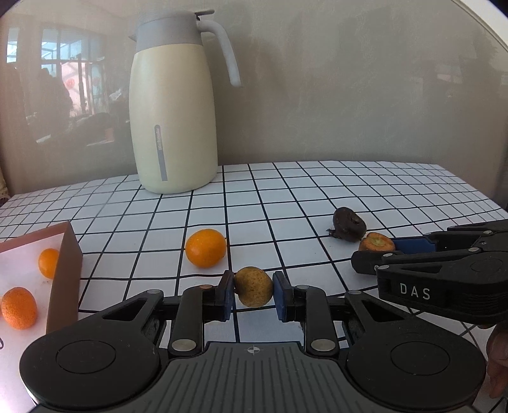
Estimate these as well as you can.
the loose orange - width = 37 mm
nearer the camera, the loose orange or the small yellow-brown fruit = the small yellow-brown fruit
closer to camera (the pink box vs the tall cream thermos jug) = the pink box
